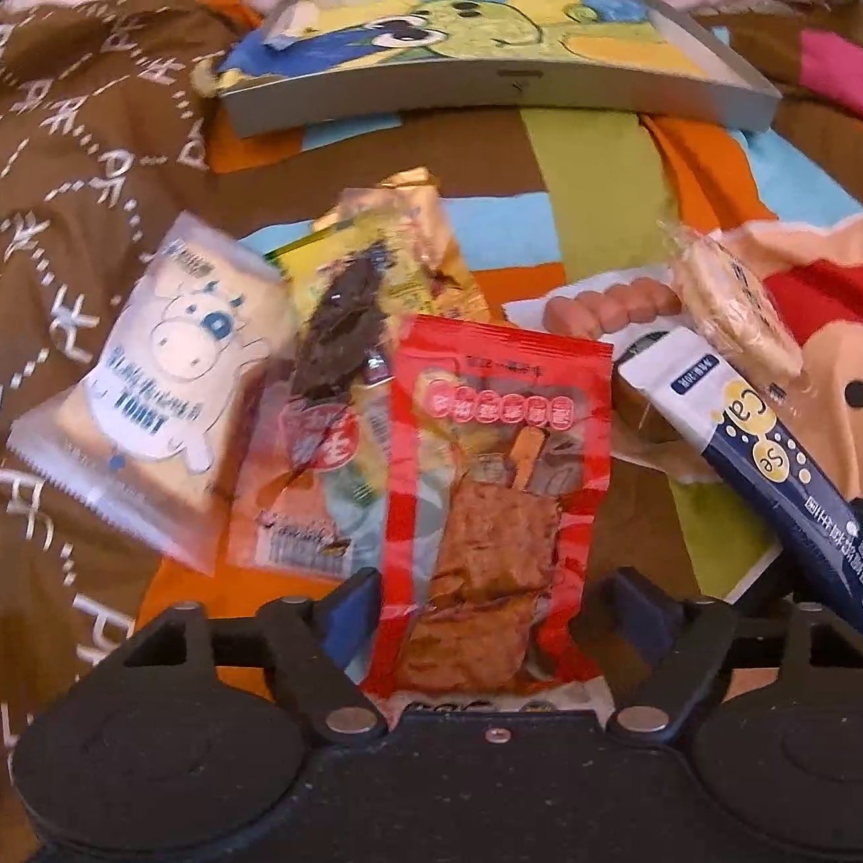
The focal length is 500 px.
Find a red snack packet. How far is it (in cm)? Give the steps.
Position in the image: (498, 415)
Edge pixels: (387, 518), (594, 519)
Span in the image = sqrt((594 - 387)**2 + (519 - 518)**2) = 207 px
Actual span ~ 6.6 cm
Depth = focal length * actual span / span in the image = 500 * 6.6 / 207 = 15.9 cm
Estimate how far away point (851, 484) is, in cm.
16.7
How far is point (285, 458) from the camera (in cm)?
16.1
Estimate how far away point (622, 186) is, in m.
0.24
